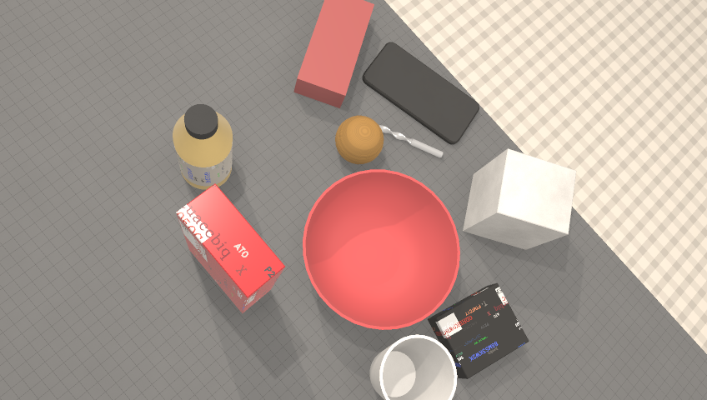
### Need depth of the box @ x=229, y=247 from the camera. Measure in centimeters. Just the number.
46.4

### Depth of the spot at x=448, y=137 minus depth of the bottle @ x=203, y=147 (centimeters)? Just the number.
17.4

### Checking: how far is the spot at x=142, y=55 from my camera right now (centimeters)? Just the number.
67.3

### Which is farther away in this picture, the spot at x=122, y=98 or the spot at x=221, y=133?
spot at x=122, y=98

### Kindly provide the distance between the spot at x=142, y=55 and the bottle @ x=203, y=147. Measure in centimeters. Just the number.
20.4

### i need the depth for the cup @ x=414, y=370
Measure in centimeters. Just the number.
63.9

### Could you estimate how far the bowl @ x=381, y=249 is from the camera (centimeters)? Just the number.
66.8

